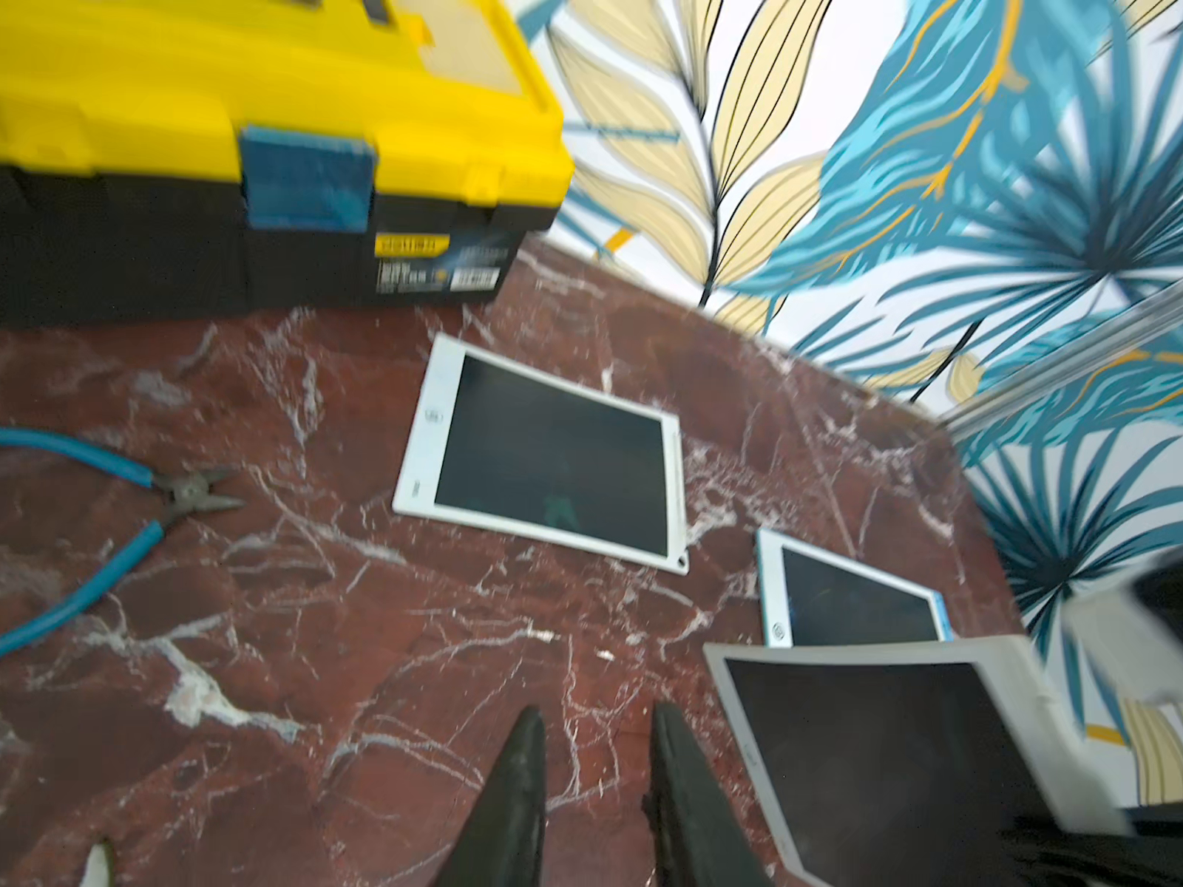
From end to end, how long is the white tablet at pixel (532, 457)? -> 25 centimetres
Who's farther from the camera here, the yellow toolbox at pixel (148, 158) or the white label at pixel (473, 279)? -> the white label
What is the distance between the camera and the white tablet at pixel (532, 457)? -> 42 centimetres
